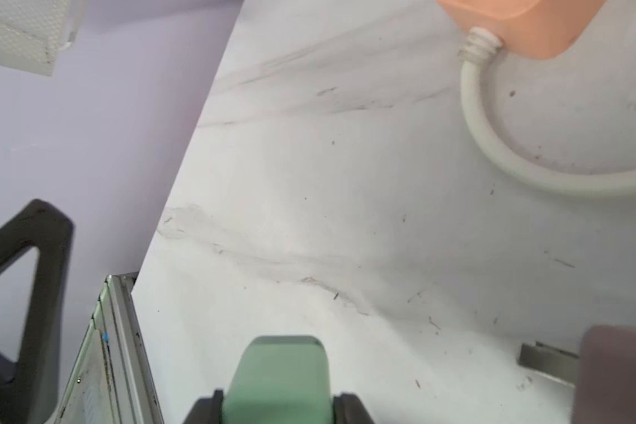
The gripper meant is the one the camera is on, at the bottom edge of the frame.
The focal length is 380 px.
From where the fingers are now, what move reaches the mint-green USB plug at (281, 368)? Give all three directions. Measure in mm. Leave out the unit. Use signs: + is right and up and forward.
=> [1, 9, 6]
